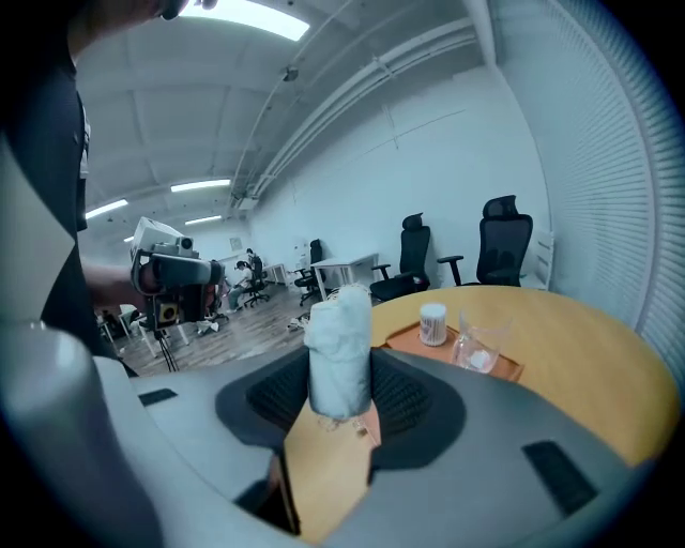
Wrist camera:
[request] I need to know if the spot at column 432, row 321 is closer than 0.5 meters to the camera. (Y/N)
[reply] Y
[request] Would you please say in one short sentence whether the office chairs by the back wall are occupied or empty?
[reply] The office chairs by the back wall are empty.
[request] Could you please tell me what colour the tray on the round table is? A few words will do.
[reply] Orange-brown
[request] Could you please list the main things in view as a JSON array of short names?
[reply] ["gripper", "white object held in the gripper", "round table", "tray", "white cylindrical container", "clear container", "office chairs", "white desk", "ceiling lights", "person holding a device"]
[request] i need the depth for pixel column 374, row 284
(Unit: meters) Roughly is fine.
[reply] Somewhere near 1.9 meters.
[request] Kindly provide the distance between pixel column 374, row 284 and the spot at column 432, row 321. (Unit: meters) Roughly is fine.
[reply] Close to 1.6 meters.
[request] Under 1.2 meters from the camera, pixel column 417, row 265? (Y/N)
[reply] N
